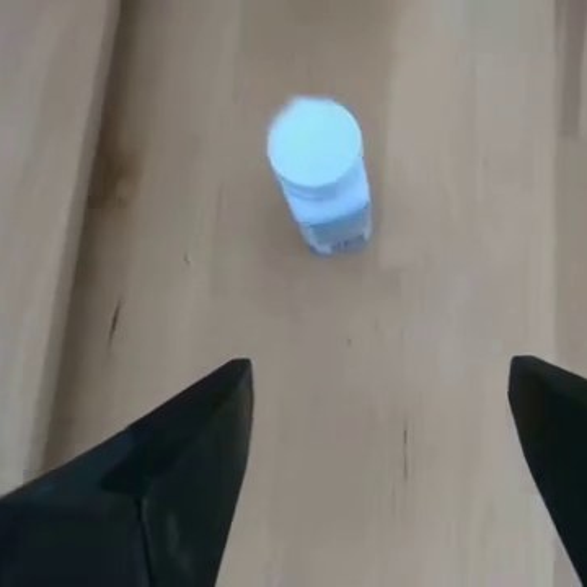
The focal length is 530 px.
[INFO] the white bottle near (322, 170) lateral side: left
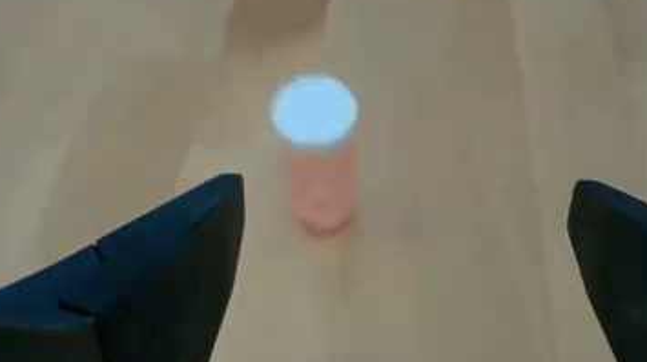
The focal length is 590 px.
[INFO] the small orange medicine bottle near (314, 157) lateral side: left
